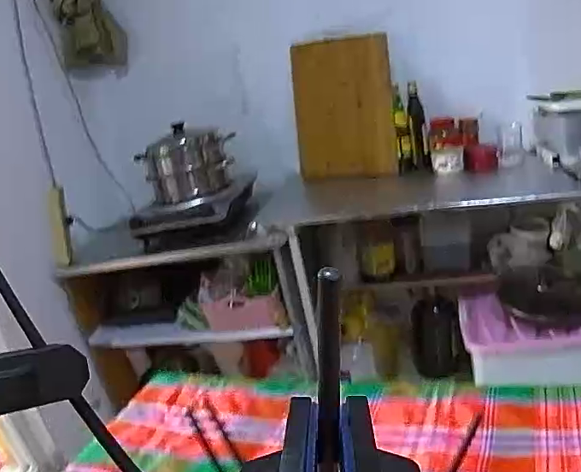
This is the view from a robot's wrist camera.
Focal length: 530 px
- In this picture, how far from the camera is the surface at (x=543, y=38)? Use feet. Digits only.
= 4.7
- Q: distance between the surface at (x=135, y=17) and the surface at (x=300, y=120)? Use feet. Digits only.
= 2.3
- From the camera, how far is the surface at (x=135, y=17)? Use feet. Digits only.
= 5.5
